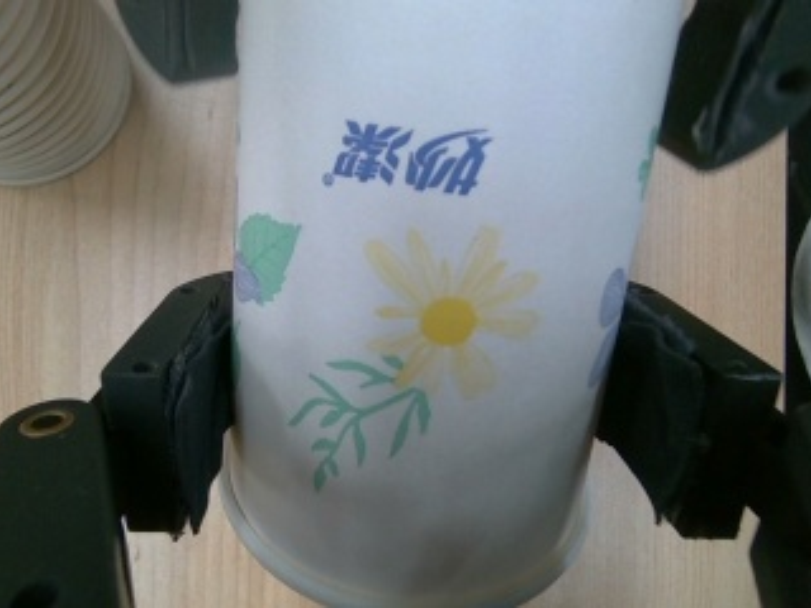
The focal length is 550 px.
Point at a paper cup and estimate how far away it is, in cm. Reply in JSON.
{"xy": [437, 254], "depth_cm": 5.4}
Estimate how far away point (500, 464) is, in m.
0.063
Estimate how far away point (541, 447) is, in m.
0.064
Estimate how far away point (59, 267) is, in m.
0.182
